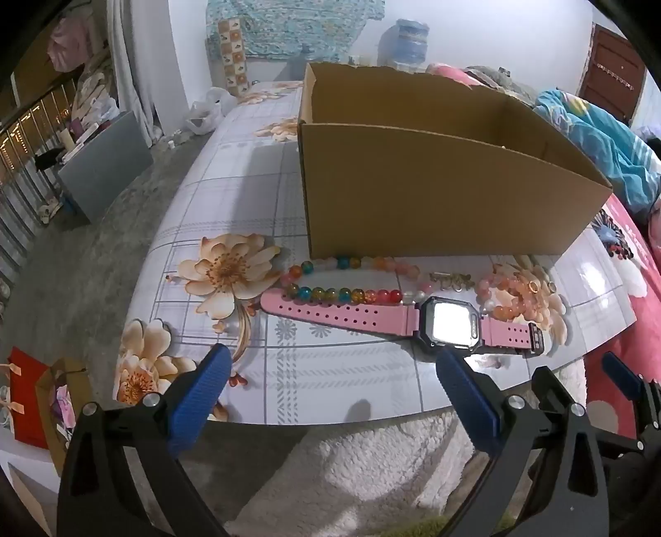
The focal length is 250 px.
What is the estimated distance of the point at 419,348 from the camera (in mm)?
167

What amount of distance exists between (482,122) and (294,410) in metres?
0.45

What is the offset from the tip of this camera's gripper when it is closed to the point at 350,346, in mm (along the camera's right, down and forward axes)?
(13, 11, 38)

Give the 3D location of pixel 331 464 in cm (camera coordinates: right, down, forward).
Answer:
(0.0, 13.7, 15.2)

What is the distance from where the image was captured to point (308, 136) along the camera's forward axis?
0.374 feet

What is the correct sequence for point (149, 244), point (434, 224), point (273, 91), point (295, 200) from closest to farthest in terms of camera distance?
point (434, 224) < point (295, 200) < point (273, 91) < point (149, 244)

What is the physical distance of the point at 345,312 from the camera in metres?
0.18

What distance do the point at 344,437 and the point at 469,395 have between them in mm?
119

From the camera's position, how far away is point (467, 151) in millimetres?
117

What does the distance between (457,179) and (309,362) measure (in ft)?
0.50

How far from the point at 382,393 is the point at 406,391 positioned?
1.6 cm

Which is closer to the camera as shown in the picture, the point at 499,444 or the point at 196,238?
the point at 499,444

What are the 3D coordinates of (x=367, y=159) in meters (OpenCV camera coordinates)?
(0.020, -0.065, 0.126)

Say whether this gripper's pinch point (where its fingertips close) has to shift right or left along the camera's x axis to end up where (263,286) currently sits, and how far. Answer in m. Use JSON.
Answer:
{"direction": "left", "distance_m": 0.052}

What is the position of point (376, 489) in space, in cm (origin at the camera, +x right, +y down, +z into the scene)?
(3.1, 14.4, 12.8)

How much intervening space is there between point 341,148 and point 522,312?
7.91 inches

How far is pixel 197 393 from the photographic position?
77 mm

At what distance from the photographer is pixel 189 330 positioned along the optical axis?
6.60 inches

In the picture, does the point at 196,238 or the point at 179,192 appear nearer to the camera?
the point at 196,238

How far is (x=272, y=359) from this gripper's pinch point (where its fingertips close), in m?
0.05

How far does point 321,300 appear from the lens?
0.18 meters

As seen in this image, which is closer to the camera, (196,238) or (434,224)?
(434,224)

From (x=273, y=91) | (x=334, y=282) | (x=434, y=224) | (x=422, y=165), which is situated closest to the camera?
(x=422, y=165)

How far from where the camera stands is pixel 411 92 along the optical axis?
0.902 ft

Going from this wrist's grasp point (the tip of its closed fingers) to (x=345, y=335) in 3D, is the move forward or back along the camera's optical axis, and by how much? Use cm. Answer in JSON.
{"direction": "forward", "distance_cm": 4.2}

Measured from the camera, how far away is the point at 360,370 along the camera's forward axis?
6.28 inches

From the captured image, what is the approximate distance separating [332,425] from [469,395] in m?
0.10
